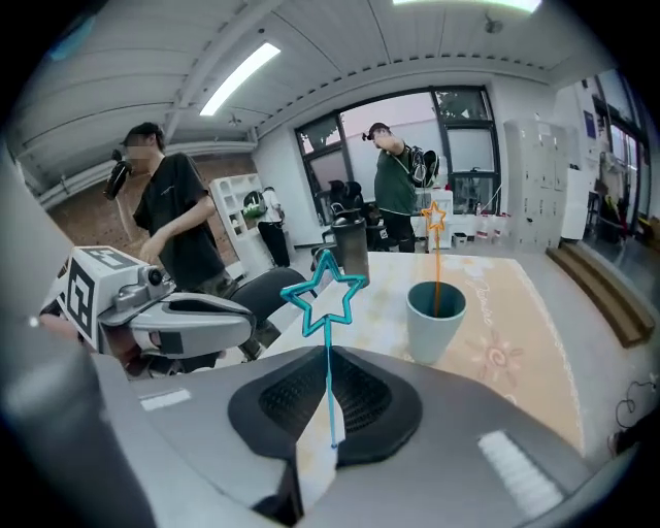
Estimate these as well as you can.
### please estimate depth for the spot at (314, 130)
roughly 2.493 m

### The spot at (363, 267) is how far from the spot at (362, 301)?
roughly 0.093 m

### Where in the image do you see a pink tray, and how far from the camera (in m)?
The camera can't see the pink tray from here.

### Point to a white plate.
I don't see the white plate anywhere in the frame.

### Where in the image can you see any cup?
(435, 322)

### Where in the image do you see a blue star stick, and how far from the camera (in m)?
(326, 294), 0.466 m

